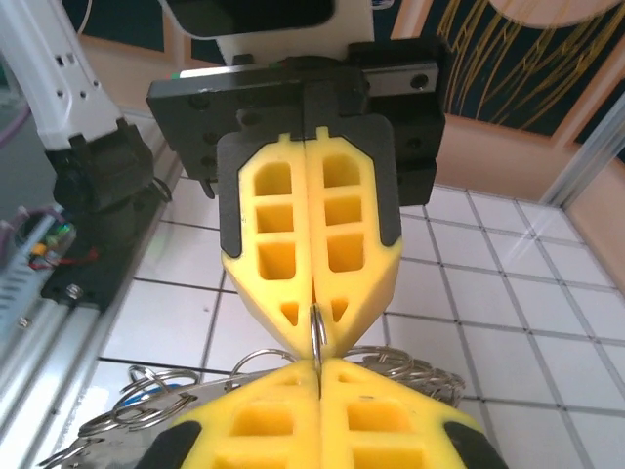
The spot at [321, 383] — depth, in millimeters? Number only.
76
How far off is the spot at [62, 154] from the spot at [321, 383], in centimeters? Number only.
37.3
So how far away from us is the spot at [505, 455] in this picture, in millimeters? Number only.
381
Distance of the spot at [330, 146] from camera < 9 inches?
Yes
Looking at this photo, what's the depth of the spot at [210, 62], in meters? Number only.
0.629
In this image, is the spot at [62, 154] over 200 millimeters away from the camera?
Yes
